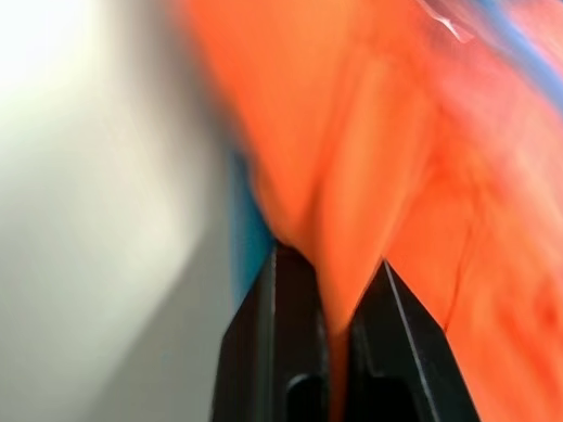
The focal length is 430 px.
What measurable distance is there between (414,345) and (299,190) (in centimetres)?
3.5

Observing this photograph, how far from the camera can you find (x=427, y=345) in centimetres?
6.2

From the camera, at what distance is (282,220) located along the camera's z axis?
0.08 metres

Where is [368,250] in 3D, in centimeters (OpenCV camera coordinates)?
(1.5, 0.7, 7.3)

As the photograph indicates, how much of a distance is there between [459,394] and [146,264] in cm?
6.9

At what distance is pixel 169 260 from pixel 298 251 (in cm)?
3.8

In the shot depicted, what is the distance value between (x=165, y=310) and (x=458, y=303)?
7.1 cm

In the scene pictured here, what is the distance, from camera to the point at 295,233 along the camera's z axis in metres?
0.08

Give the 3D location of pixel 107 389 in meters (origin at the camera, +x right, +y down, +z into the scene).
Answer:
(-0.035, 0.036, 0.088)

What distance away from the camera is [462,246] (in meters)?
0.11

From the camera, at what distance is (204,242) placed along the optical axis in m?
0.10

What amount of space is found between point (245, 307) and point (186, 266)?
0.04 m

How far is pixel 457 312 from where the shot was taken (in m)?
0.11

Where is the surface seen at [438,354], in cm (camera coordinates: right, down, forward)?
(2.3, 2.1, 6.2)

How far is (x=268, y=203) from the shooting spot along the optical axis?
0.274 feet

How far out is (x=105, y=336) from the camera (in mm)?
91

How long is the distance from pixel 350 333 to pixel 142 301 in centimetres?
5.2

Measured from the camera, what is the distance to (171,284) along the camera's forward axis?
0.320 ft
